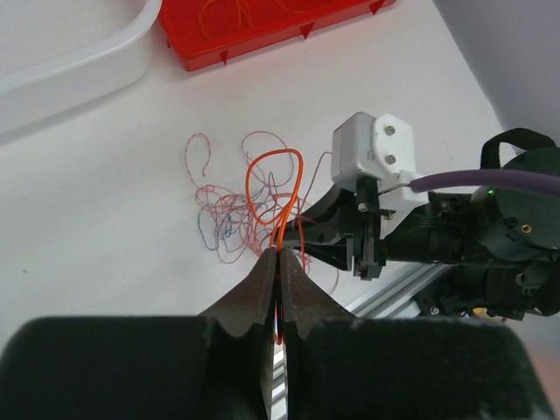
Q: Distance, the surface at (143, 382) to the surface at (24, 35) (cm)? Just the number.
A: 60.3
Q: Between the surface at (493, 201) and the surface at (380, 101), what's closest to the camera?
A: surface at (493, 201)
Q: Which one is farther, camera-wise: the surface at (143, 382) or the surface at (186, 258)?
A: surface at (186, 258)
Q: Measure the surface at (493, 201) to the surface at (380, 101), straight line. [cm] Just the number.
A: 43.1
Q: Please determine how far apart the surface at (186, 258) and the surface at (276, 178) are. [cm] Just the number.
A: 17.8
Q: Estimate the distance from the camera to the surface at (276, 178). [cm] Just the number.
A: 53.3
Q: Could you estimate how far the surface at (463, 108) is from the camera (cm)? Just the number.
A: 62.6
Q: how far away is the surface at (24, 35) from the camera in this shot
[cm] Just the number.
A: 47.1
